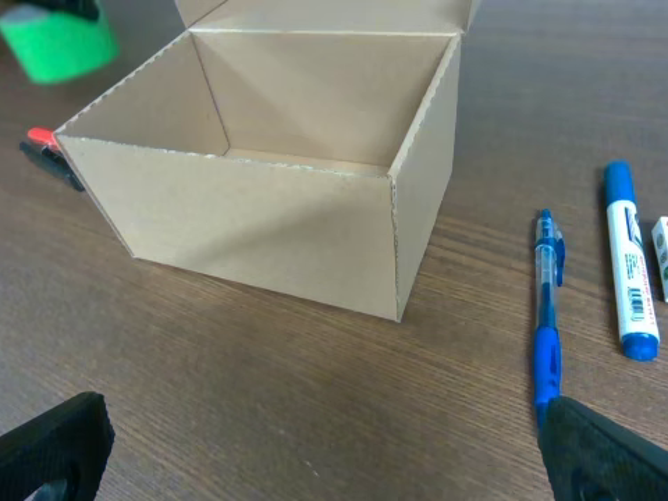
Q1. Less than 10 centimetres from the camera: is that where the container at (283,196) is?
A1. No.

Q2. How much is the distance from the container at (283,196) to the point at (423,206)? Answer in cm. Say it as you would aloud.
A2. Eight centimetres.

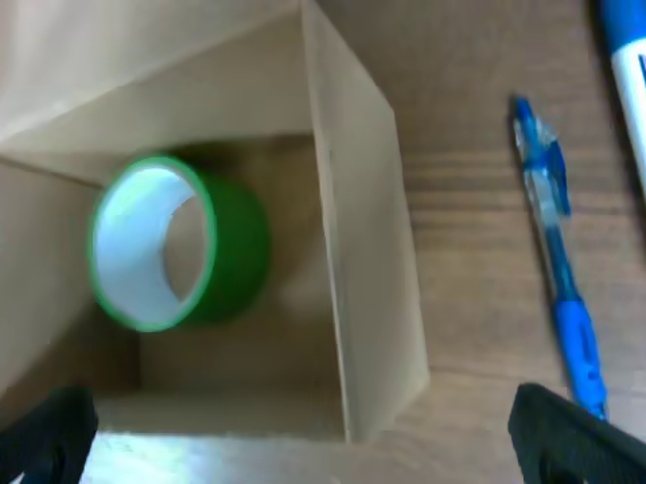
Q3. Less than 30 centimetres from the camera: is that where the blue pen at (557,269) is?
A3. Yes.

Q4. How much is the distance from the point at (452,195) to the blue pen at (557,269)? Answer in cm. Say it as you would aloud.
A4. Six centimetres.

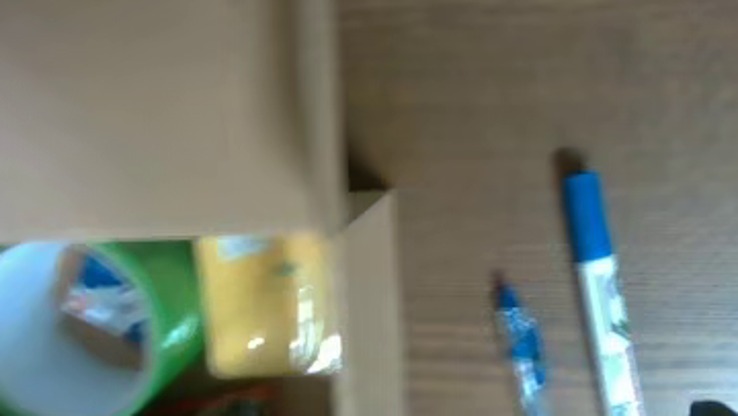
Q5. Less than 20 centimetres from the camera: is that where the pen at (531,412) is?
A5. No.

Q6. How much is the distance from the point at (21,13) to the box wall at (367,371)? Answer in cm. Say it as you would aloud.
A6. Sixteen centimetres.

